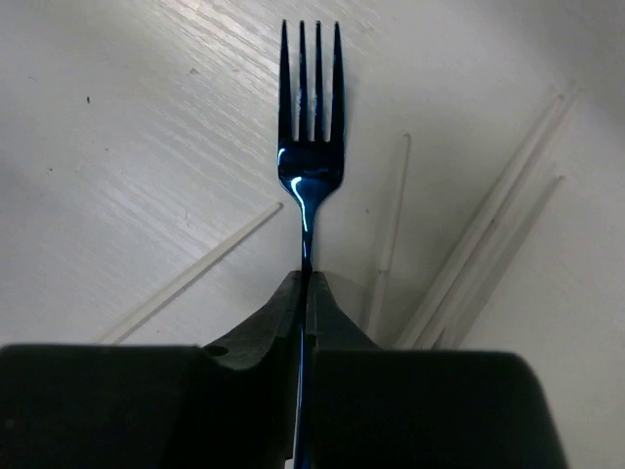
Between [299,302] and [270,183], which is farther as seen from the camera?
[270,183]

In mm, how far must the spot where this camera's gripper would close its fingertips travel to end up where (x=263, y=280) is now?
17

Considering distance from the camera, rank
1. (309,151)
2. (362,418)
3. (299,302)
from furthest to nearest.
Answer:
1. (309,151)
2. (299,302)
3. (362,418)

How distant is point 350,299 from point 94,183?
4.24 inches

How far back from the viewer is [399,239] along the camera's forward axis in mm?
145

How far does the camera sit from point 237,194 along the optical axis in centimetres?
14.3

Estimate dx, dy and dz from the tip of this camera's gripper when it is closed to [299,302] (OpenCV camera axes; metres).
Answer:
(-0.001, 0.002, -0.035)

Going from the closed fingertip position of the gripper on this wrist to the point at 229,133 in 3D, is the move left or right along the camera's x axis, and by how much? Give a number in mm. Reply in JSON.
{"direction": "left", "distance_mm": 27}

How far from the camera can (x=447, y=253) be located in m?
0.14

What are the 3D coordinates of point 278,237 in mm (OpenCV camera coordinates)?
(-16, 2, 147)

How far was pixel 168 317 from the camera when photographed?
15.7 centimetres

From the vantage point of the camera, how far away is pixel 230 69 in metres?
0.13

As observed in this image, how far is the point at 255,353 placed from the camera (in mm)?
73

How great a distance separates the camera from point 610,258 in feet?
0.47

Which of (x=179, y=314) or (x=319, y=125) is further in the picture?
(x=179, y=314)

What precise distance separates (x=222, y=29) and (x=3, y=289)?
5.43 inches

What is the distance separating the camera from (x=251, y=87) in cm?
13.3

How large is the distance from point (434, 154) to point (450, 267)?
43 millimetres

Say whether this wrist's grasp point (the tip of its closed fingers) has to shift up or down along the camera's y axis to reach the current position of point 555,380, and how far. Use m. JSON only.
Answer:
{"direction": "down", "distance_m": 0.043}

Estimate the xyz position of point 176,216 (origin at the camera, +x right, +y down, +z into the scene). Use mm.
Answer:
(-55, -6, 146)

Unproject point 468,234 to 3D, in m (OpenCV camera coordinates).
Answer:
(0.055, 0.001, 0.143)

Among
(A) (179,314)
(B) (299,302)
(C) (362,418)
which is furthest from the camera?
(A) (179,314)

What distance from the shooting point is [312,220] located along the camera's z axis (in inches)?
5.57

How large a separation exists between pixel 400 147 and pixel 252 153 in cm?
5.3

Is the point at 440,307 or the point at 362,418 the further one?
the point at 440,307

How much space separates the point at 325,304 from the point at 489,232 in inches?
2.93

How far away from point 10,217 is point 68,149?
38mm
